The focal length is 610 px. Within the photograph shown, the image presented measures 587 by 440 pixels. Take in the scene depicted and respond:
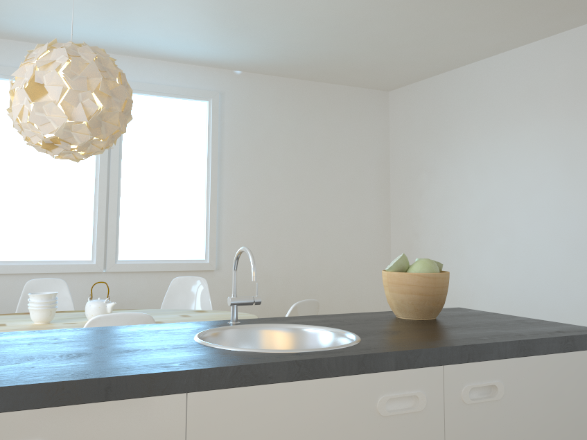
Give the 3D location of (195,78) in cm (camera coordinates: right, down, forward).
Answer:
(-87, -125, 533)

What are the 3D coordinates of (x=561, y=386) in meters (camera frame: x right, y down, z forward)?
(0.67, 0.41, 1.60)

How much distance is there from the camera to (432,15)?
4114 mm

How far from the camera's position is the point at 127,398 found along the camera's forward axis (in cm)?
109

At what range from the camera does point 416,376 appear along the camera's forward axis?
4.55ft

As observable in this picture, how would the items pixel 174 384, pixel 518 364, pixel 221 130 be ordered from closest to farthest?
pixel 174 384 → pixel 518 364 → pixel 221 130

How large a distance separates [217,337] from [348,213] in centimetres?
451

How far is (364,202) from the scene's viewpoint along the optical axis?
614cm

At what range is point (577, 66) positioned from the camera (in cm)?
436

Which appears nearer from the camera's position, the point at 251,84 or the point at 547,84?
the point at 547,84

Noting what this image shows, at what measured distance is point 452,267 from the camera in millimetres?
5486

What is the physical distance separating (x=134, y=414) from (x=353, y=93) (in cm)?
534

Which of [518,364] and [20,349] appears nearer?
[20,349]

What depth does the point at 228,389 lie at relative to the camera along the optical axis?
1.18 meters

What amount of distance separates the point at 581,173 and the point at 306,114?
251 centimetres

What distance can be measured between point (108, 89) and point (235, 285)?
1.72 metres

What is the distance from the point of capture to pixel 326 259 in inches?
233

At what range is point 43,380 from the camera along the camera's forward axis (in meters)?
1.04

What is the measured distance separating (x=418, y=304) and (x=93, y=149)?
2.02 m

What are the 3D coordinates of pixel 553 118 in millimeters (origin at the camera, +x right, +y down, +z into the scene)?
(1918, -749, 4543)

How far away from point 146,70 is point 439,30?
95.9 inches

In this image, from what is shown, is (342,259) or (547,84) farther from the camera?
(342,259)

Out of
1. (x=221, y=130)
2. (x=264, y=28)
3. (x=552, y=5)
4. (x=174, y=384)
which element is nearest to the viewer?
(x=174, y=384)
